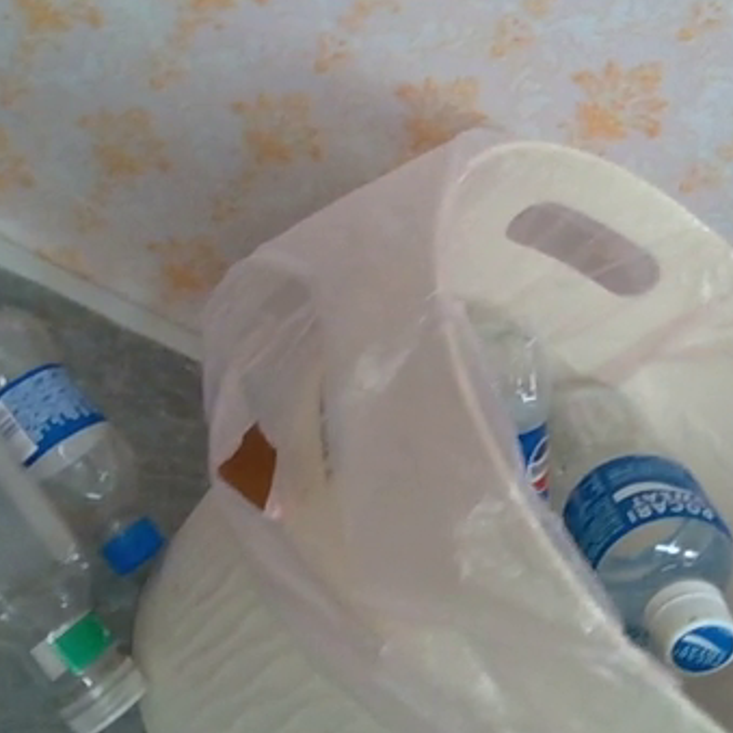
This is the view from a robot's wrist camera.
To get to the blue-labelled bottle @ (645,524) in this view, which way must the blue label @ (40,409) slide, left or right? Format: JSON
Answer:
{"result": "right"}
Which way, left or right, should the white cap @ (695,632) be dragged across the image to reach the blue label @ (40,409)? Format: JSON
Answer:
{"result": "left"}
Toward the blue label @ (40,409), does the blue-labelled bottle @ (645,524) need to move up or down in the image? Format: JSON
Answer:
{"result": "up"}
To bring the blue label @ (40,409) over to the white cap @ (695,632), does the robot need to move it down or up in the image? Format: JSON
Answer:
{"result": "down"}
